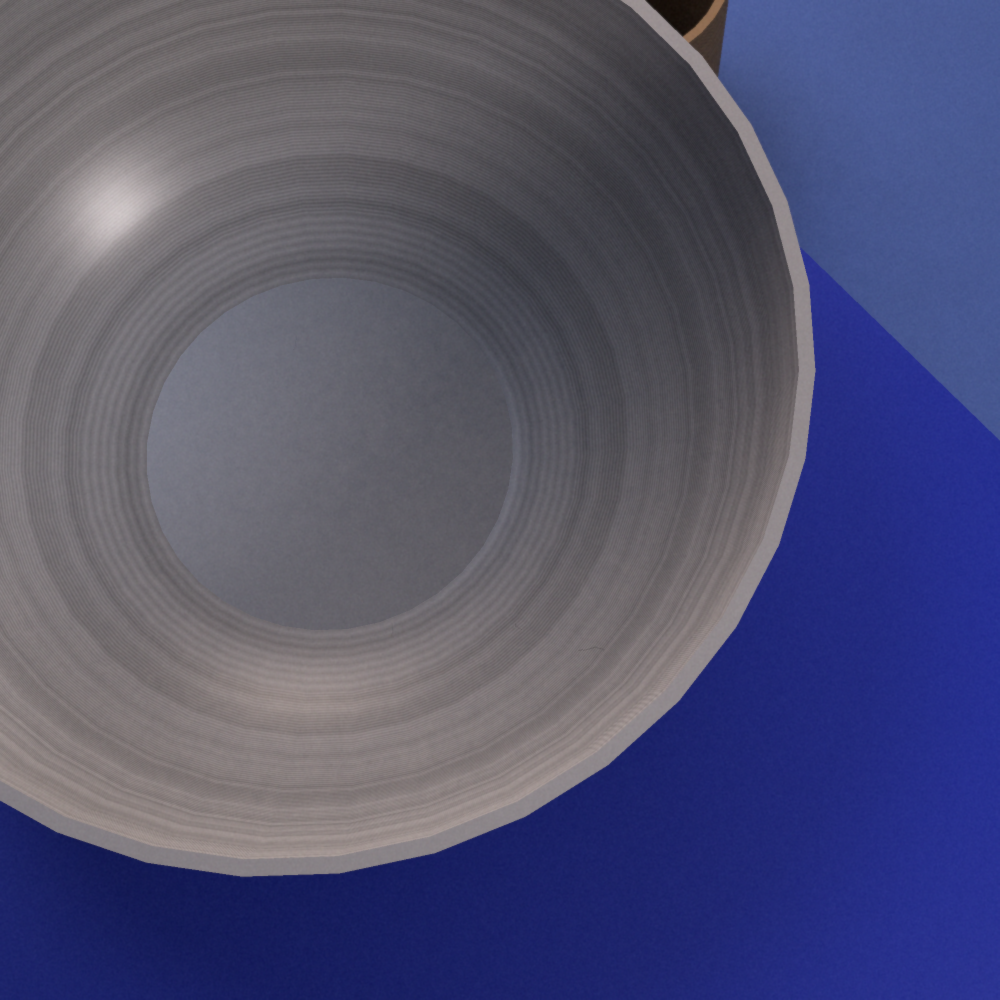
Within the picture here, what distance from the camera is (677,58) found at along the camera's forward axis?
41.3 centimetres

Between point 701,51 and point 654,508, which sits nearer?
point 654,508

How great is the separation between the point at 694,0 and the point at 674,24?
3.3 cm

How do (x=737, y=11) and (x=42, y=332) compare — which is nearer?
(x=42, y=332)

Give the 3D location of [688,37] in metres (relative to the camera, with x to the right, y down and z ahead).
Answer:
(0.063, -0.156, 0.721)

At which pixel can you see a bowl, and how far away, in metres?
(372, 413), 0.465 metres

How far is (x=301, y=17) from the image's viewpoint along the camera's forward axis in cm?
45.0

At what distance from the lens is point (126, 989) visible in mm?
438

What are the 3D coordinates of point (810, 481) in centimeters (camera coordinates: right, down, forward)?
(6.7, -0.4, 46.1)

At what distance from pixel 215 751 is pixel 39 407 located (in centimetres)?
8.7

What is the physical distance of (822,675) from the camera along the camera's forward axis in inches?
17.73

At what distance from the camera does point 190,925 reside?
0.441 meters

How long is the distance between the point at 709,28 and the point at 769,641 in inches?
13.10

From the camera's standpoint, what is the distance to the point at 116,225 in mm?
464

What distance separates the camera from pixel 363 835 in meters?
0.393

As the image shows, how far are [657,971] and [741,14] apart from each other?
0.507 meters

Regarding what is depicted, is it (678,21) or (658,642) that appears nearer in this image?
(658,642)

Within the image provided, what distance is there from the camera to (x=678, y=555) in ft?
1.391
